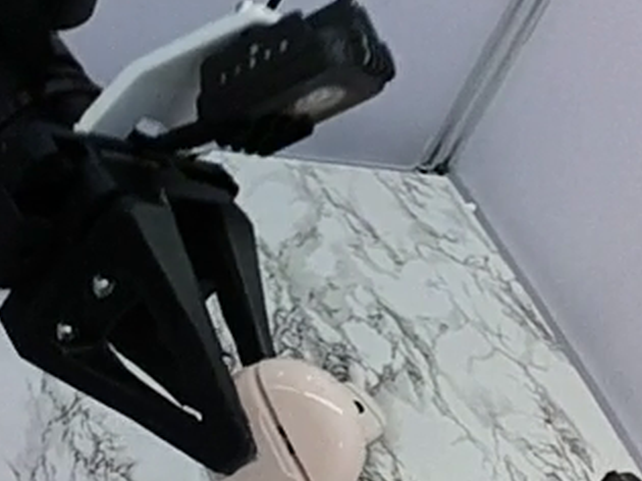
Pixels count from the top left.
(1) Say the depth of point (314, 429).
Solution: I'd say 20.0 cm.
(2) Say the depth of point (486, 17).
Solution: I'd say 83.9 cm.
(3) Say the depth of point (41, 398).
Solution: I'd say 44.8 cm.
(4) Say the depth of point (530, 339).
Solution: I'd say 71.8 cm.
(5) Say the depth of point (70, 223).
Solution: I'd say 19.3 cm.
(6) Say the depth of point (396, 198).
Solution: I'd say 81.7 cm.
